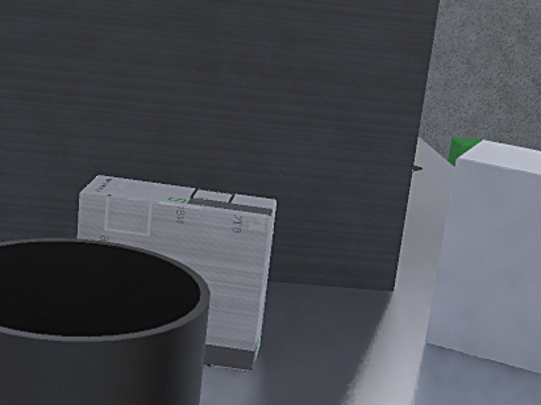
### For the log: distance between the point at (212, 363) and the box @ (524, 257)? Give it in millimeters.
156 mm

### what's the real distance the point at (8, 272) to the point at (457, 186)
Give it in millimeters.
240 mm

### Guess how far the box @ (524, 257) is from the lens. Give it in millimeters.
517 mm

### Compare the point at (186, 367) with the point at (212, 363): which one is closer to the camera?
the point at (186, 367)

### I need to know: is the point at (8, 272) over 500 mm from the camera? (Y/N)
N

